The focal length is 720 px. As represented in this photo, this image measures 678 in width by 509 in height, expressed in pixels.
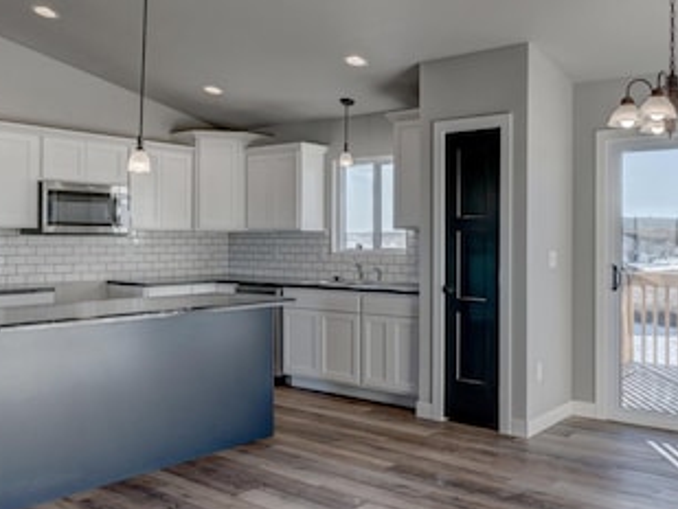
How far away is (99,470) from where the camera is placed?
13.2ft

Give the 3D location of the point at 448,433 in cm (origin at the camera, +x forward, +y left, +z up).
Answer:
(486, -76, -122)

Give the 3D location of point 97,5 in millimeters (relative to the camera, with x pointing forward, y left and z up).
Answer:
(5236, 1668, 1753)

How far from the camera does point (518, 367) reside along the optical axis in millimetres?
4745

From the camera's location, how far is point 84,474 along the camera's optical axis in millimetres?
3974

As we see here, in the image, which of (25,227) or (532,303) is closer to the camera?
(532,303)

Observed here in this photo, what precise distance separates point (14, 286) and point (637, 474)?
5082 millimetres

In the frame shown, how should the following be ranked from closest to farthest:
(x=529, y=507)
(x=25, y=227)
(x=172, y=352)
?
(x=529, y=507) → (x=172, y=352) → (x=25, y=227)

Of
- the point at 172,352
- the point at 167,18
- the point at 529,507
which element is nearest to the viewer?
the point at 529,507

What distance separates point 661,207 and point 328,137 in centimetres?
331

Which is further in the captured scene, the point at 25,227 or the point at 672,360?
the point at 25,227

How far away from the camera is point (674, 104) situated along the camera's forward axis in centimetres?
264

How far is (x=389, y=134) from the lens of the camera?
21.3ft

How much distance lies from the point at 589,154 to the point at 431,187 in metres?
1.19

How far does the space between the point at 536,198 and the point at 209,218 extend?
3.57 meters

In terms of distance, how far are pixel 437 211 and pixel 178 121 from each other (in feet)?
11.4

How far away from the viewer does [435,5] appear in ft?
14.1

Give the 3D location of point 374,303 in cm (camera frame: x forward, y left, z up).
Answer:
(580, -30, -39)

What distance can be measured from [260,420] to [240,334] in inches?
23.3

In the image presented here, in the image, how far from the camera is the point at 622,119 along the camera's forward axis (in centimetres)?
280

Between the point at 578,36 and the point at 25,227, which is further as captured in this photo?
the point at 25,227

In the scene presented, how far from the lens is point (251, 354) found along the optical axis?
4.76 meters

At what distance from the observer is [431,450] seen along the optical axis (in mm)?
4474
